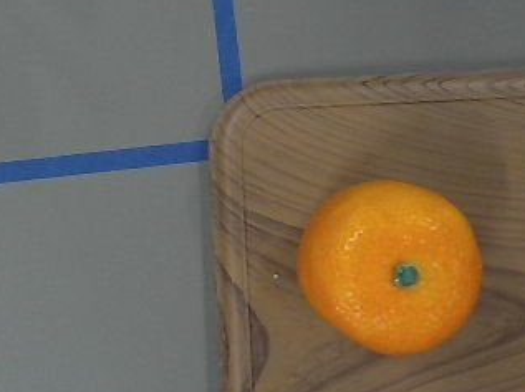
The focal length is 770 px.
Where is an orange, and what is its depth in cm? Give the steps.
Location: (388, 252)
Endpoints: (315, 213), (468, 315)
Span in the image = √((468 − 315)² + (315 − 213)²) = 184 px
Real span ≈ 7.0 cm
Distance from the camera = focal length × real span ÷ span in the image = 770 × 7.0 ÷ 184 = 29.3 cm
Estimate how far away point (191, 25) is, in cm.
37.1
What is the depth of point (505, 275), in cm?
34.2
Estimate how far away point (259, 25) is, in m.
0.370
